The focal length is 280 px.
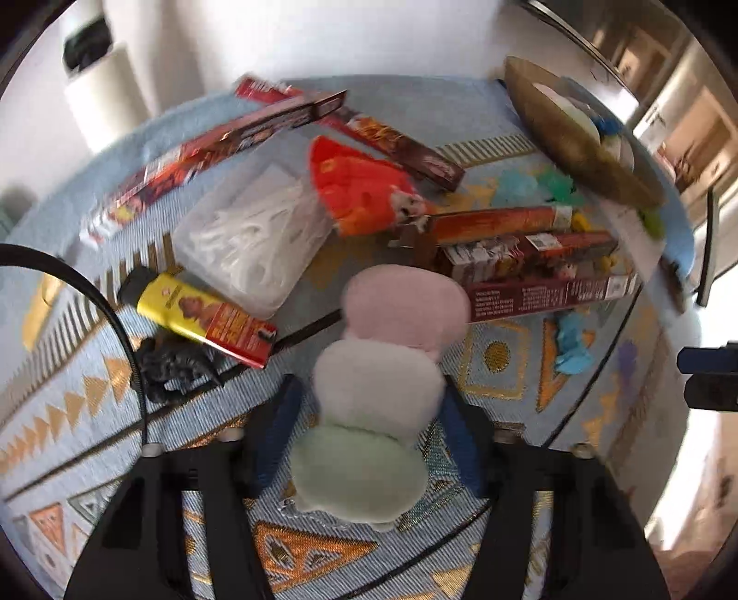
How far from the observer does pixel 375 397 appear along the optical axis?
9.5cm

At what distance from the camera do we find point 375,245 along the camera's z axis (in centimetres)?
15.3

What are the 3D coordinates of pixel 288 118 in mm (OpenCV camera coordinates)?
(-39, -97, 118)

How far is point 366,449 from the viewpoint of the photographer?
3.40 inches

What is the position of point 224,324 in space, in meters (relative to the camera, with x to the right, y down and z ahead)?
(-0.060, 0.007, 0.111)

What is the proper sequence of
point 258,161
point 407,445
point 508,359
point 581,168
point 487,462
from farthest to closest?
1. point 581,168
2. point 508,359
3. point 258,161
4. point 407,445
5. point 487,462

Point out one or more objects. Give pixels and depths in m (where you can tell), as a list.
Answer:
- yellow tube [202, 320]: 0.106 m
- plush toy [382, 383]: 0.097 m
- patterned mat [498, 360]: 0.140 m
- long snack boxes [544, 276]

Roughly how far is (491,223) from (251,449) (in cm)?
14.6

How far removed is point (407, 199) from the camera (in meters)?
0.124

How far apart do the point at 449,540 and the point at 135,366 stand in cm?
16.9

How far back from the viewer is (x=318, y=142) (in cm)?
11.0

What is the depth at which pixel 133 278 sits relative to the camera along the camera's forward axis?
0.096 meters

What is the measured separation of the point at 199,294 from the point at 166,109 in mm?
195

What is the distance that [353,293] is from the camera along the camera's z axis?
0.116 meters

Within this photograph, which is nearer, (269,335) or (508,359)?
(269,335)

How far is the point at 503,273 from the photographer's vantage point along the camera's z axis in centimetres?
14.0

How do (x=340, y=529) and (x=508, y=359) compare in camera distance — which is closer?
(x=340, y=529)

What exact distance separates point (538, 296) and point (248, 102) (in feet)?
0.663
